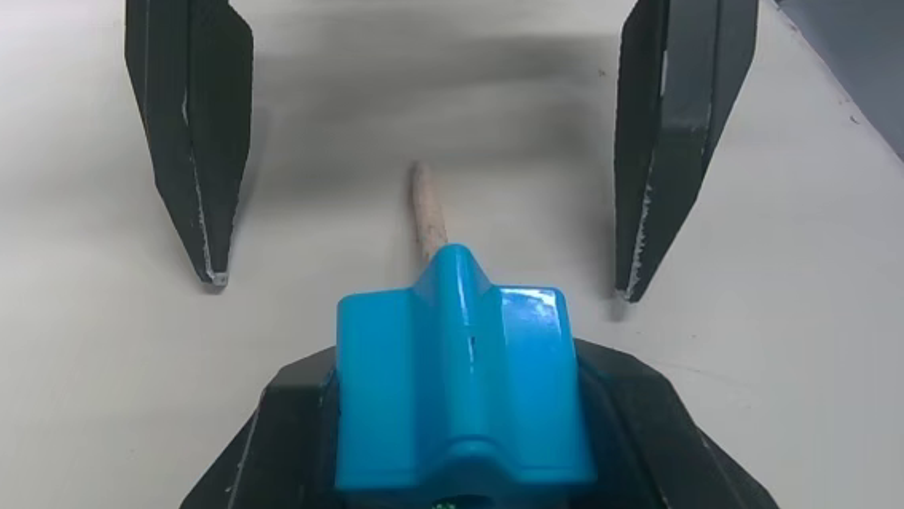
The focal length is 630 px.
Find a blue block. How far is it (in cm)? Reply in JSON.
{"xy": [455, 363], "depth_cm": 7.4}
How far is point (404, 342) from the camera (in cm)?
8.3
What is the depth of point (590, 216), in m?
0.124
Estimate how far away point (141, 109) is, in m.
0.107
